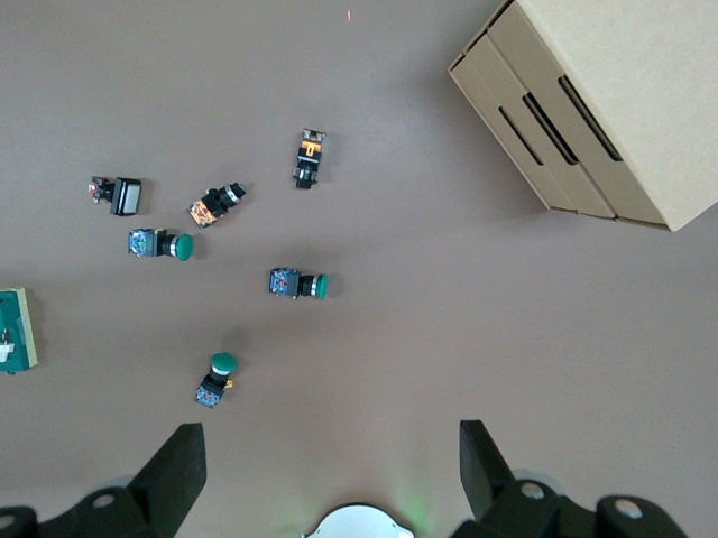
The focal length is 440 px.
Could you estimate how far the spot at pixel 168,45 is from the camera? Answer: I'd estimate 56 cm.
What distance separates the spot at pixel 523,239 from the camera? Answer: Depth: 62 cm.
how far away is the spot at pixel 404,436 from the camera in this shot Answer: The depth is 69 cm.
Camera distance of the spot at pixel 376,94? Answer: Depth: 58 cm.
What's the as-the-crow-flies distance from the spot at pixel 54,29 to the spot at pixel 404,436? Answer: roughly 75 cm
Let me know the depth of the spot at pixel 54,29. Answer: I'd say 56 cm.
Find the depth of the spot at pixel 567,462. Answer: Depth: 70 cm.
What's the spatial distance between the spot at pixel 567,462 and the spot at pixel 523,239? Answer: Roughly 38 cm in a straight line.
